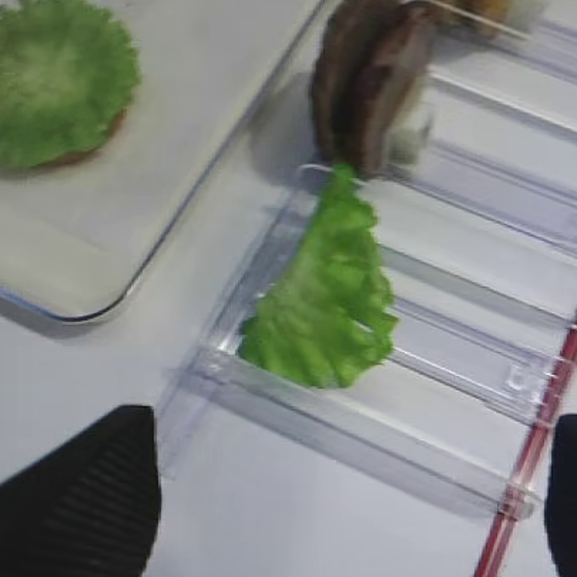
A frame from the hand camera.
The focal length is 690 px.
| claw alignment to the red strip | 6.0 centimetres right, then 17.1 centimetres down |
| the lettuce seen at (322, 326) side-to-side offset from the gripper axis | 1.7 centimetres left |
| jaw tips to the red strip forward along the tool axis | 15.3 centimetres |
| the lettuce seen at (322, 326) forward separation from fingertips along the gripper's pointing direction | 19.2 centimetres |
